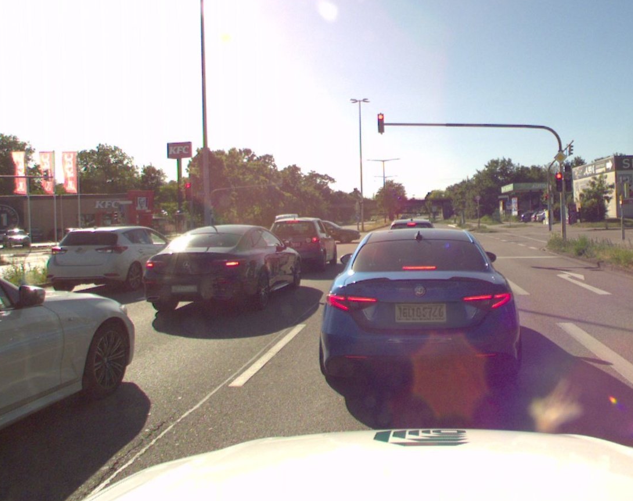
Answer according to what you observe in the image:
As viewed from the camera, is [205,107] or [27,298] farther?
[205,107]

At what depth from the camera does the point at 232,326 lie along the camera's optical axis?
27.6 feet

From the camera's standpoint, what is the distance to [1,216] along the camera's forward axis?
7405cm

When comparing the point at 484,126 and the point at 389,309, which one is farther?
the point at 484,126

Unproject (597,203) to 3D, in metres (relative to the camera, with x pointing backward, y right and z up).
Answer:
(-50.13, 27.11, 4.41)

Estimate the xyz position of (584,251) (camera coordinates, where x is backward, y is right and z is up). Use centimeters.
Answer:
(-1826, 935, -5)

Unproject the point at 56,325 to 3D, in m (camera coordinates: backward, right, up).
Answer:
(-4.70, -1.90, -0.54)

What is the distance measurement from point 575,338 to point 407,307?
10.2 ft

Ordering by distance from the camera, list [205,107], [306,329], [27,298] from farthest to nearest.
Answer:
1. [205,107]
2. [306,329]
3. [27,298]

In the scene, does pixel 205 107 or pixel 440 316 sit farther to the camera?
pixel 205 107

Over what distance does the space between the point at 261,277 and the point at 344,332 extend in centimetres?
530

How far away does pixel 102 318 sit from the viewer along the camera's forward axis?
5.29 meters

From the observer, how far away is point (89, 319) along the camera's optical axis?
5117 millimetres

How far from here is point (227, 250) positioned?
9.24 m

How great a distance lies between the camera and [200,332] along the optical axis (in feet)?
27.1

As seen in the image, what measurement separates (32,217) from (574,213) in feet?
209

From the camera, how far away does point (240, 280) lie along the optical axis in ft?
30.6

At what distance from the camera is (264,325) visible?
832 cm

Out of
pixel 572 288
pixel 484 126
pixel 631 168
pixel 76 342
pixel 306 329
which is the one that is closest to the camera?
pixel 76 342

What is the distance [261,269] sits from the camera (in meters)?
9.55

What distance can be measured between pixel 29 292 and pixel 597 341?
19.0ft

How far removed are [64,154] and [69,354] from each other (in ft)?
192

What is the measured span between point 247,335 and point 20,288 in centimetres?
367
